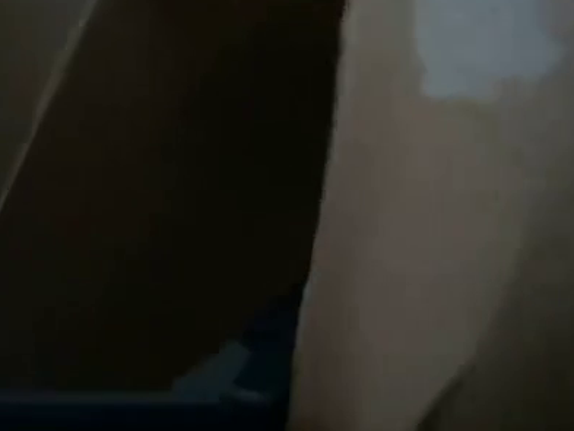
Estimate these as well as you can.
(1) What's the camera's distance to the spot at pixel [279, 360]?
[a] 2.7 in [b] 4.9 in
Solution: a
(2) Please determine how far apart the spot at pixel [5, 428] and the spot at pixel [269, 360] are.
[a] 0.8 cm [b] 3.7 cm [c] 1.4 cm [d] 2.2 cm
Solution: b
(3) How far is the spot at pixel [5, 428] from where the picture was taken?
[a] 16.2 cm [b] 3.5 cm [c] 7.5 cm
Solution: b
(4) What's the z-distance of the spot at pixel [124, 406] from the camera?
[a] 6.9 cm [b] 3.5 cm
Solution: b
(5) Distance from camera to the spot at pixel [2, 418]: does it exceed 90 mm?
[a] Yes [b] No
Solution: b
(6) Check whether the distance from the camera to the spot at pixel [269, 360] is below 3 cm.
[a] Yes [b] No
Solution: b
